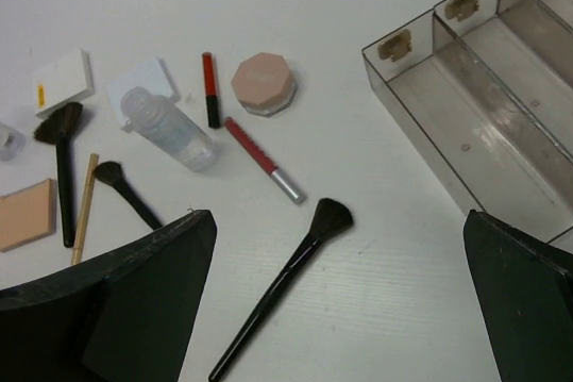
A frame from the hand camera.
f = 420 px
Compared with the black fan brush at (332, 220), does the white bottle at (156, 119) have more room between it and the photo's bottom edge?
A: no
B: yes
B
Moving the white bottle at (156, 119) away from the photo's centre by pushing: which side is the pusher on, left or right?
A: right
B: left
A
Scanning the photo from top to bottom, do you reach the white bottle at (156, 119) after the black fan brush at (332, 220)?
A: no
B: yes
A
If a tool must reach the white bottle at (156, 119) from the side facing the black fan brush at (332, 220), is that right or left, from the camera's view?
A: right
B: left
A
